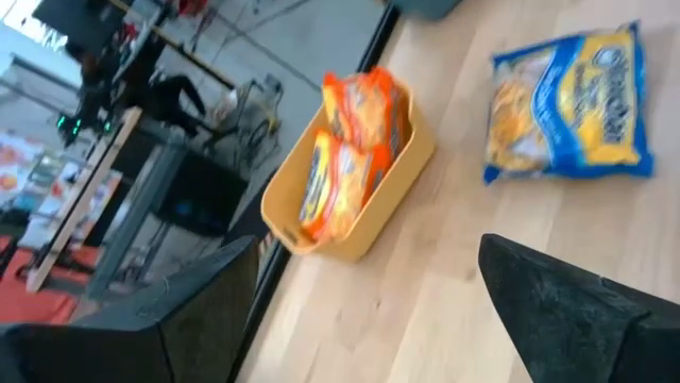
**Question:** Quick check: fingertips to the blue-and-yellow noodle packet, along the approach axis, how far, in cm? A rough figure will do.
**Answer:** 18 cm forward.

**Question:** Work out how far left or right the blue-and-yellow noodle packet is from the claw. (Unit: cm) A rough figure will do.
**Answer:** I'd say 17 cm right.

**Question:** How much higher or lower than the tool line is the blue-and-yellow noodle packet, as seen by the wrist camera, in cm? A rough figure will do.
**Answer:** 2 cm up relative to the gripper axis.

